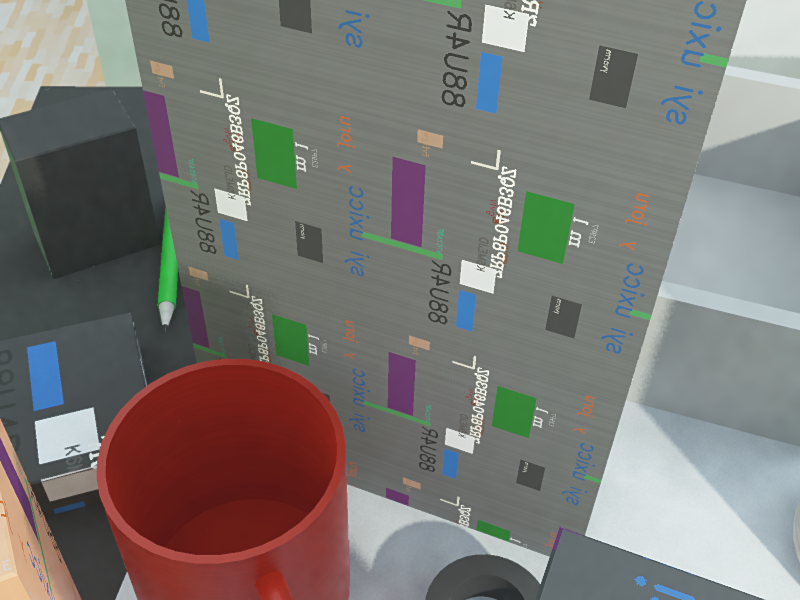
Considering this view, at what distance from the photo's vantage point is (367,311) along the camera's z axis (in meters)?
0.361

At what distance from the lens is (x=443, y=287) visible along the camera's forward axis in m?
0.337

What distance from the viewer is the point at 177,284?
539mm

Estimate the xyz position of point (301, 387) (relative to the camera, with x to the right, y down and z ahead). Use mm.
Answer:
(-37, 33, 369)

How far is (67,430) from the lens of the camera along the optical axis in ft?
1.432

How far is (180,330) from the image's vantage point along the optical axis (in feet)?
1.692

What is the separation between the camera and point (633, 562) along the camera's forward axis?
0.196m

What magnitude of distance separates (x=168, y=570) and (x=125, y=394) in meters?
0.145

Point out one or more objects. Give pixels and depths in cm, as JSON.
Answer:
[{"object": "box", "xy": [81, 181], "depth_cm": 50.6}]

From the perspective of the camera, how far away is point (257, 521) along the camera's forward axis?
43.3 centimetres

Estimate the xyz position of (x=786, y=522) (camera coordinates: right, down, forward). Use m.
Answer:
(0.174, 0.100, 0.443)

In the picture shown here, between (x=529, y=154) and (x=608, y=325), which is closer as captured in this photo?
(x=529, y=154)

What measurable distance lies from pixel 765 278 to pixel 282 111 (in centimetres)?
34.1

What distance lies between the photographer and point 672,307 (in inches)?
17.21

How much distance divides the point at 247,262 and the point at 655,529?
219 mm

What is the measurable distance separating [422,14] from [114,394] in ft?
0.851

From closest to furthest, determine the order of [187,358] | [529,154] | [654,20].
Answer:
1. [654,20]
2. [529,154]
3. [187,358]

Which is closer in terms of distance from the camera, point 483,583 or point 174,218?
point 174,218
